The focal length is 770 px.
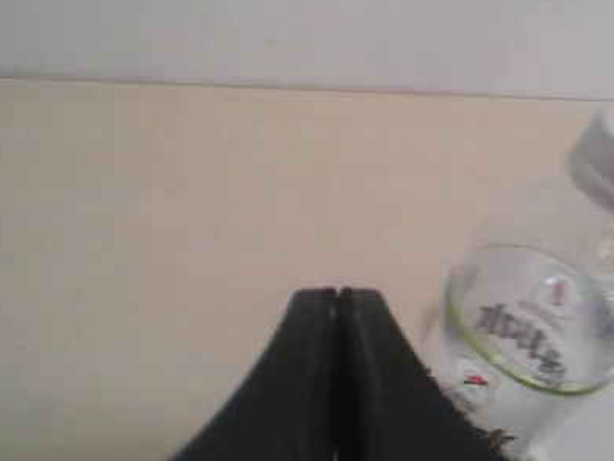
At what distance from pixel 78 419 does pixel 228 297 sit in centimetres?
10.5

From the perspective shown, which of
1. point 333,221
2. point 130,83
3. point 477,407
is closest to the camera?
point 477,407

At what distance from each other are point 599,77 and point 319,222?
326mm

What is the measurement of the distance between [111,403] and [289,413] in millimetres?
326

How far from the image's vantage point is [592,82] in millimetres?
671

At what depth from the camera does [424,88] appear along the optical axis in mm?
631

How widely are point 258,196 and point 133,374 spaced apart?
154mm

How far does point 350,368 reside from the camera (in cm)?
9.5

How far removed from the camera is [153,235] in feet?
1.535

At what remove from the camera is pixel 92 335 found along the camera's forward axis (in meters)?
0.412

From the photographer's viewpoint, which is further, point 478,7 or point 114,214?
point 478,7

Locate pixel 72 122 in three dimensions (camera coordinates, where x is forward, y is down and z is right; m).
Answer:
(0.519, -0.073, -0.157)

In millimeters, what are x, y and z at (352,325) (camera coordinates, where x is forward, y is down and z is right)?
(103, 12, 6)

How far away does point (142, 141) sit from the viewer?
523 mm

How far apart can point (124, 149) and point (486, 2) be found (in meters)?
0.292

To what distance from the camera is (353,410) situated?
0.303 feet

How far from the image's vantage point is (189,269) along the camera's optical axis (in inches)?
17.93

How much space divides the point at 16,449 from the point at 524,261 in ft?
0.796

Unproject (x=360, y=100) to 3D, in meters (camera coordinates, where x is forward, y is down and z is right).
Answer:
(0.614, -0.105, 0.043)

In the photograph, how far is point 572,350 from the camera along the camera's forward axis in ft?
0.855

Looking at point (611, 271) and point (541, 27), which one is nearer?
point (611, 271)

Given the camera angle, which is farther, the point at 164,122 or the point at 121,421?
the point at 164,122

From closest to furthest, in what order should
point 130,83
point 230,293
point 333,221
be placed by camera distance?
point 230,293 → point 333,221 → point 130,83
